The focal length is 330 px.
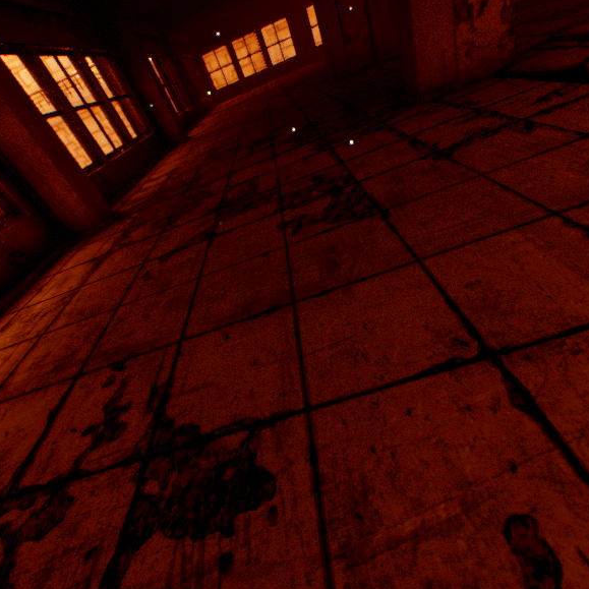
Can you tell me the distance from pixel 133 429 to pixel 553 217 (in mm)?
1799

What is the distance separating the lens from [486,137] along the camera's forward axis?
211 cm

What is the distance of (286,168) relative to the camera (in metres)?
3.19

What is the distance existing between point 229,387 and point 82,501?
0.55 metres

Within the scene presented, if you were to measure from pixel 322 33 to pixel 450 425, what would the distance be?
8441 mm

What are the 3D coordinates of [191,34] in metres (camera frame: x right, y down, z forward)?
(-4.24, -10.76, 14.01)

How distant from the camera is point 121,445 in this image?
1139mm

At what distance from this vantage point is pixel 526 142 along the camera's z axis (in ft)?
6.09

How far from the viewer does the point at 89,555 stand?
866mm

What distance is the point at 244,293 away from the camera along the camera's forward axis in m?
1.65

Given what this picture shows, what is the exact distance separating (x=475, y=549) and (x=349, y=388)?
0.47 meters

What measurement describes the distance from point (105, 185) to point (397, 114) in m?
4.20

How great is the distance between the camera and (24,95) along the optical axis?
335 cm

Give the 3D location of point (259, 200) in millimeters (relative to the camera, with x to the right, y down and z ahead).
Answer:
(-280, -761, 2702)

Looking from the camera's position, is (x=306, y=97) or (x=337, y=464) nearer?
(x=337, y=464)

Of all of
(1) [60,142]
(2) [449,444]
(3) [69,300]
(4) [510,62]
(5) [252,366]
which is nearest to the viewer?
(2) [449,444]

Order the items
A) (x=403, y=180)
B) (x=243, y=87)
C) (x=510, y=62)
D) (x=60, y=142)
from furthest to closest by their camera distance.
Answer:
(x=243, y=87) → (x=60, y=142) → (x=510, y=62) → (x=403, y=180)

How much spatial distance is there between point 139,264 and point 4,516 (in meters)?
1.73

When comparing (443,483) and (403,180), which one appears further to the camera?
(403,180)

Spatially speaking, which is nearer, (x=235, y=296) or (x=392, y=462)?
(x=392, y=462)

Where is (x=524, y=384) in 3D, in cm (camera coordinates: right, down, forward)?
(59, 23, 81)

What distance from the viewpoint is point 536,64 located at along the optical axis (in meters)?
2.89

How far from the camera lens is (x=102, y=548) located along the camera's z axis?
34.2 inches
